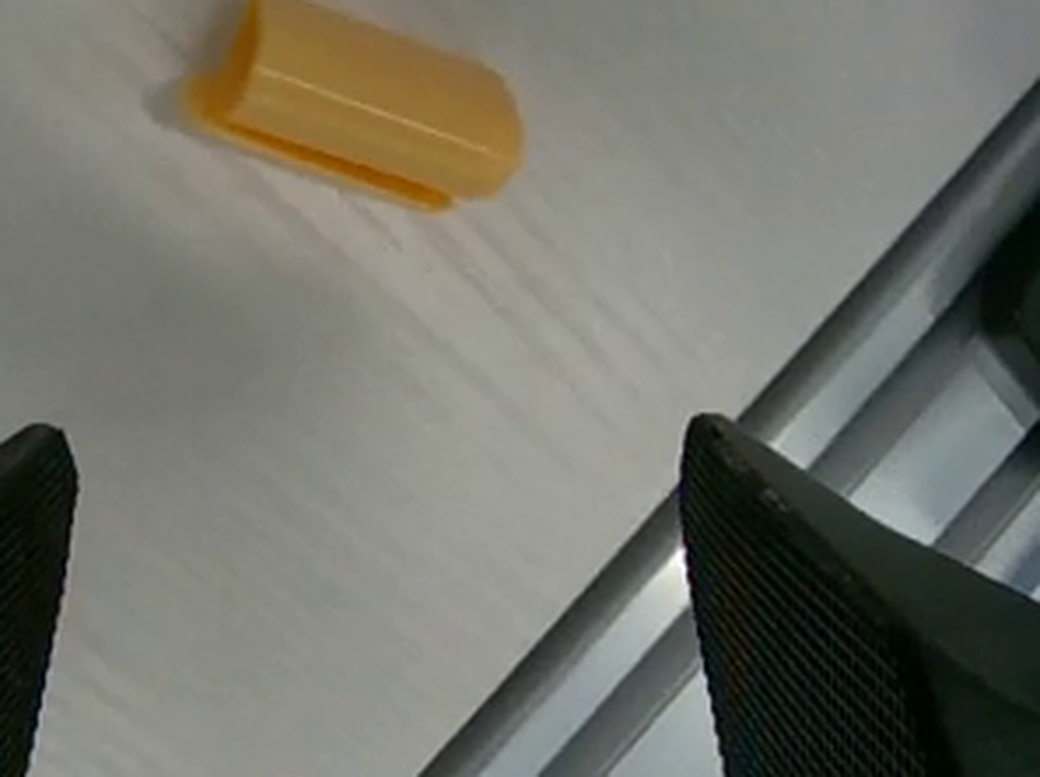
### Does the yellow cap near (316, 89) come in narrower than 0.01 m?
No.

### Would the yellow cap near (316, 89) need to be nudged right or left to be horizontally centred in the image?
Right.

